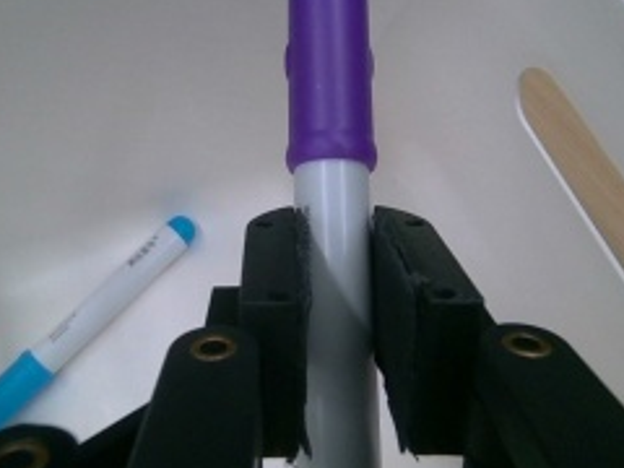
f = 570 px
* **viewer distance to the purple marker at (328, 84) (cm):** 10.8
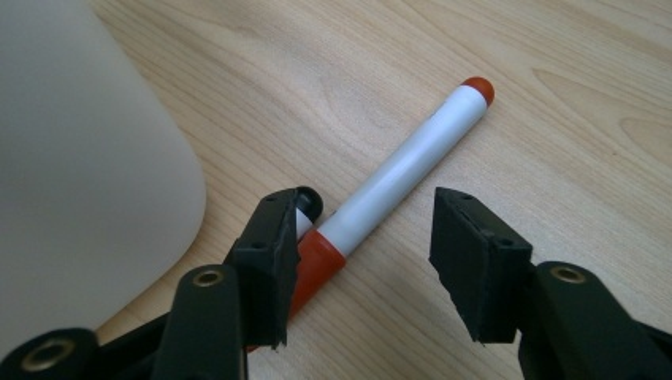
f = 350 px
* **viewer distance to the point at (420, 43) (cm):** 15.9
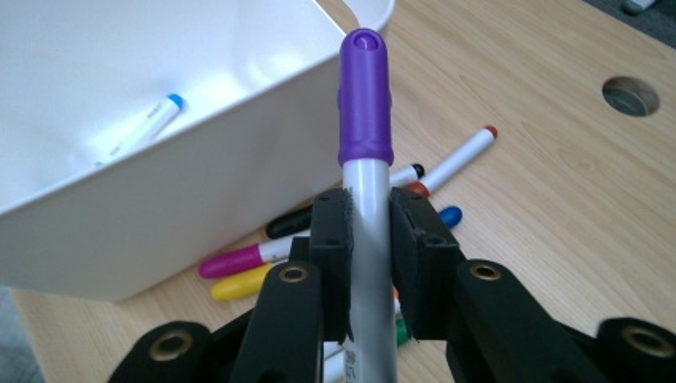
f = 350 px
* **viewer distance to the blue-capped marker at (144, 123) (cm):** 30.2
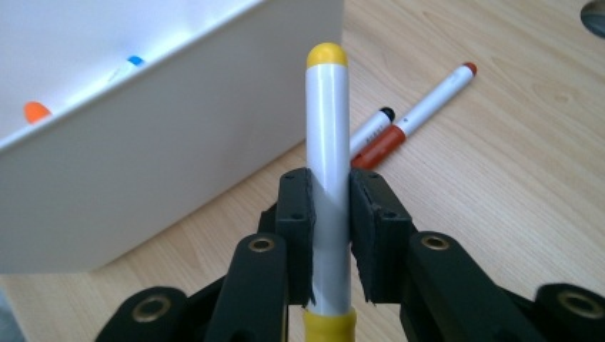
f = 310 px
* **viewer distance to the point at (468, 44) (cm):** 27.1
